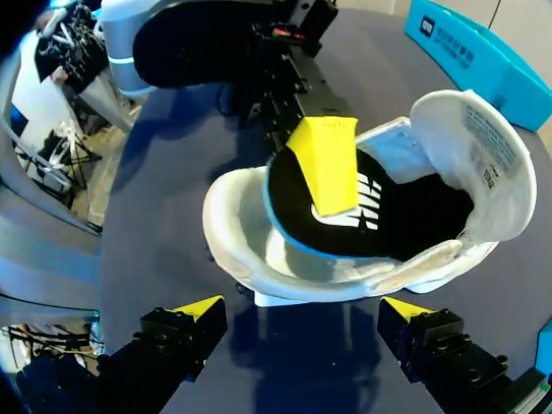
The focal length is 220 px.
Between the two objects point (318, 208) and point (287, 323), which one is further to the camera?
point (287, 323)

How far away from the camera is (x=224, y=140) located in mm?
261

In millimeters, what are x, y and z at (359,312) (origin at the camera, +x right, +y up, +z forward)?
(73, -95, 164)

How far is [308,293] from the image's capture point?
0.100 meters

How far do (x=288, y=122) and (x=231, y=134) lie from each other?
195 millimetres

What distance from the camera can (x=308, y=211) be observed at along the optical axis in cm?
8.7

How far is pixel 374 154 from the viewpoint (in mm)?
114

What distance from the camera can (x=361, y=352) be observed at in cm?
14.9

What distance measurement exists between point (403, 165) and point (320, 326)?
0.484ft

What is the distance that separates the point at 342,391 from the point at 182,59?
285 millimetres

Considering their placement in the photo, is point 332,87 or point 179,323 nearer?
point 179,323

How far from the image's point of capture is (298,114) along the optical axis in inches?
3.11

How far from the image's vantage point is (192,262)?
206mm

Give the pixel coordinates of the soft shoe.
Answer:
[299, 272]

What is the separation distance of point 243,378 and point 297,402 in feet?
0.186

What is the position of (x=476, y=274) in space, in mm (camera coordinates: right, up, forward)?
(220, -71, 150)

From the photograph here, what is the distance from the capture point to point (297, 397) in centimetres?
14.0

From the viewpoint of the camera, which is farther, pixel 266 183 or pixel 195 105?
pixel 195 105
